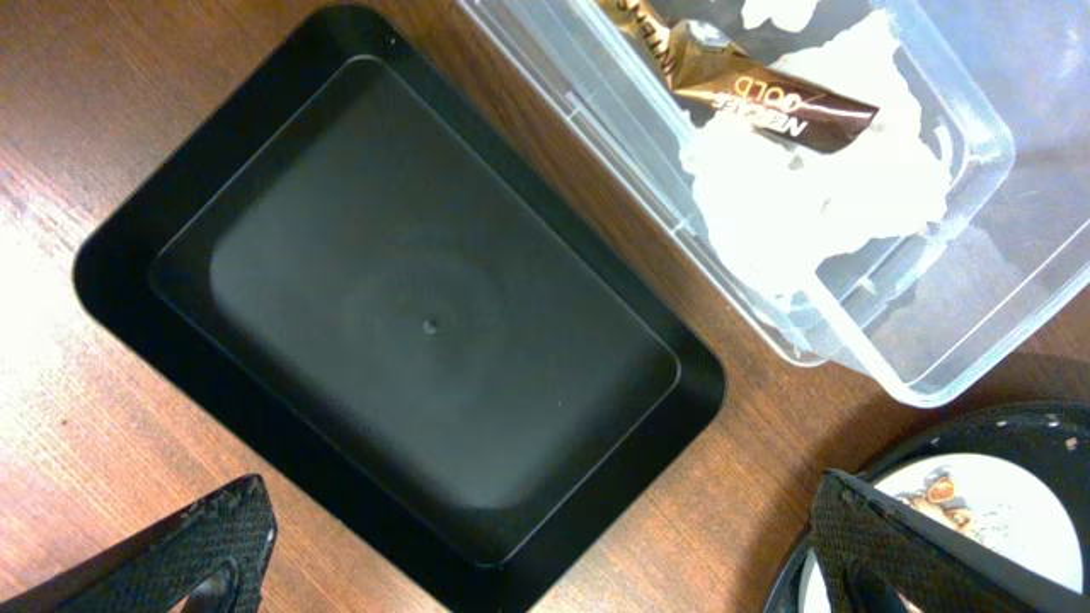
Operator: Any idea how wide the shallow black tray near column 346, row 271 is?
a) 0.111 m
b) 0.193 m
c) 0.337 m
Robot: b
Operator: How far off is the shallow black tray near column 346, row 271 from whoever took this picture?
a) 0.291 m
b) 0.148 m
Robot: a
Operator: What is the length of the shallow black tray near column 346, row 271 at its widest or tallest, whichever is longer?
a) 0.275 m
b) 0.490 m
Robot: a
